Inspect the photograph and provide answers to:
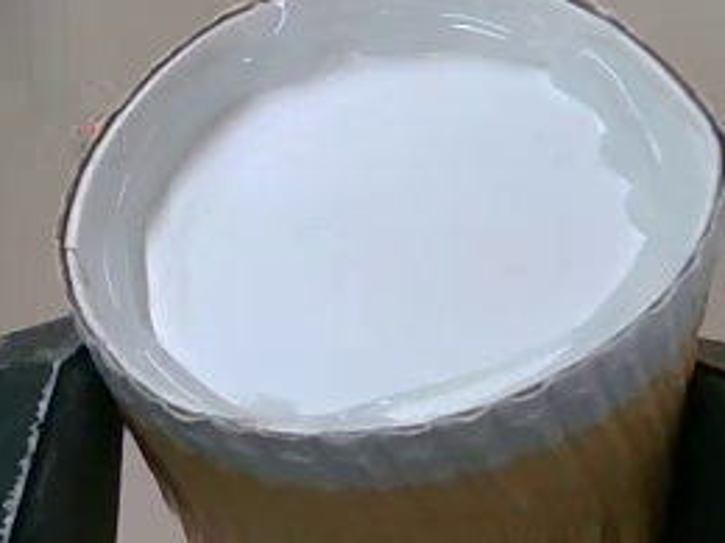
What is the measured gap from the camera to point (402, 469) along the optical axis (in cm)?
7.3

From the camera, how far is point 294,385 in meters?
0.078

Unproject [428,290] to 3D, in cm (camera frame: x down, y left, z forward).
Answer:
(0.1, -0.5, 8.3)

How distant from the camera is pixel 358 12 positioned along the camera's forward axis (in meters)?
0.104

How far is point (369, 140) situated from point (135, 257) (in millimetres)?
23

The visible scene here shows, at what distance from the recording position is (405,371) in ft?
0.251

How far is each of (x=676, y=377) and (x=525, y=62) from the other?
0.106ft

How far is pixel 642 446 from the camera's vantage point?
0.081m

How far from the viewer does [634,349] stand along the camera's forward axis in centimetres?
7.5

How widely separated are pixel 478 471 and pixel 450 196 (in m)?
0.025

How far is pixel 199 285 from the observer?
8.7cm

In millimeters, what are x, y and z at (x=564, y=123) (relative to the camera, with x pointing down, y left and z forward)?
(-12, -17, 93)

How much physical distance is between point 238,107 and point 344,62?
0.42 inches

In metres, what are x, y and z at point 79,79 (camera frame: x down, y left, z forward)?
(-0.048, 0.070, 0.270)

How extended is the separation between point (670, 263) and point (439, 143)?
2.4cm

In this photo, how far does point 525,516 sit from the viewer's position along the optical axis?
7.7 centimetres

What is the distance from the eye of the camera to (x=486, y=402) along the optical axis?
0.236 ft
